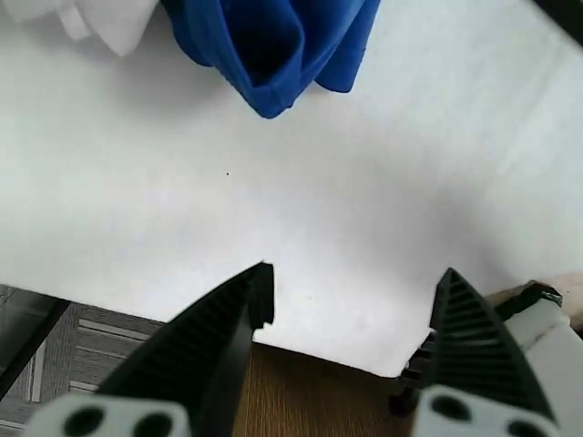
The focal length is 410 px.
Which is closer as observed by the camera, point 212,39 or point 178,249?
point 212,39

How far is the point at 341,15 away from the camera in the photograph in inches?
4.56

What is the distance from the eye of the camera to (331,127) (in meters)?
0.180

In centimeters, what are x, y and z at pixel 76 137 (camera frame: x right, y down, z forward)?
(-9.2, -3.4, 17.7)

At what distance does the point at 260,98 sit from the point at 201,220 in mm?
100

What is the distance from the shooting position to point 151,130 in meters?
0.177

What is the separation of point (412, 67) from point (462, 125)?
0.115 ft

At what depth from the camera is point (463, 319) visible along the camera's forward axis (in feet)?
0.330

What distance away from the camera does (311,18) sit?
0.115 m

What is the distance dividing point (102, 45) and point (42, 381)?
1.265 meters

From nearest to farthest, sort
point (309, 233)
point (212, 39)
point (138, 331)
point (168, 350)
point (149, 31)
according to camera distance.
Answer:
point (168, 350) < point (212, 39) < point (149, 31) < point (309, 233) < point (138, 331)

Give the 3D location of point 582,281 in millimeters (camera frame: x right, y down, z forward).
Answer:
(159, 35, 226)

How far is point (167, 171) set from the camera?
0.185m

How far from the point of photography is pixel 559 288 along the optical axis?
0.750 ft

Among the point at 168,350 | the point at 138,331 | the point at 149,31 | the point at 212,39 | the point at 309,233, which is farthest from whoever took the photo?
the point at 138,331

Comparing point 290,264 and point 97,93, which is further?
point 290,264

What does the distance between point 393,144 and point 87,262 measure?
157 mm

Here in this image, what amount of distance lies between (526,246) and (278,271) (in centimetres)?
12.8

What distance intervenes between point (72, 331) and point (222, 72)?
1143 mm

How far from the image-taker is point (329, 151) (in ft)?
0.606

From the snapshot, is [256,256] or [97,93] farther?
[256,256]

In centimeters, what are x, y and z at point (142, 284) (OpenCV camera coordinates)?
(-7.6, 3.4, 21.1)

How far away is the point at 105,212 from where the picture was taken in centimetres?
19.3
